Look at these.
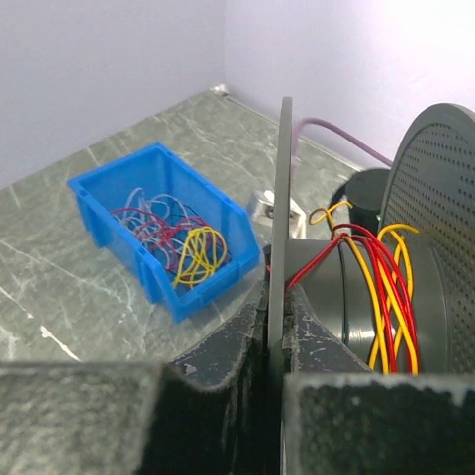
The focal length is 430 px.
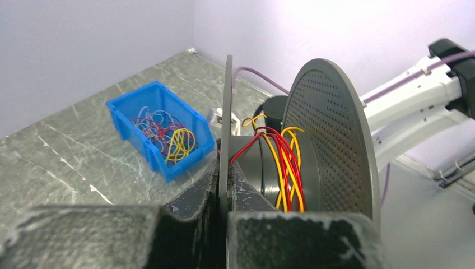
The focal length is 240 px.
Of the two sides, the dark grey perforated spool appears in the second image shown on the right.
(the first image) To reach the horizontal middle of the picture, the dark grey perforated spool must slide left.
